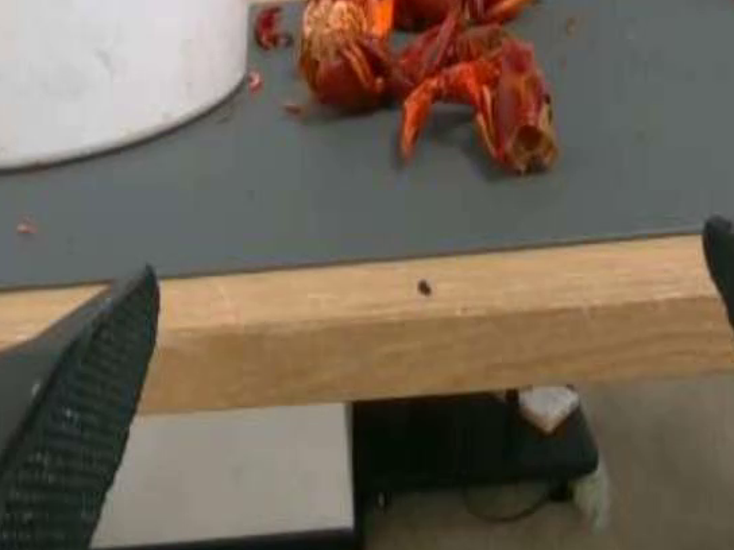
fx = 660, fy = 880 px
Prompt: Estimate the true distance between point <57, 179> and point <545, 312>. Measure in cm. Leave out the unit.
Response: 20.8

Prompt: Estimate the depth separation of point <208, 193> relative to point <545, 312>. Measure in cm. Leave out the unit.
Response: 7.2

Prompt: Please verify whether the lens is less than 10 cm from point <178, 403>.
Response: No

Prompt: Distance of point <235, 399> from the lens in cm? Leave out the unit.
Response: 19.6

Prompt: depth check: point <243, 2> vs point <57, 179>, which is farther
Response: point <243, 2>

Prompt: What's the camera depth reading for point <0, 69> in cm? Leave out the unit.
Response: 26.4

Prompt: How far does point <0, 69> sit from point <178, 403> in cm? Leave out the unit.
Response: 14.8

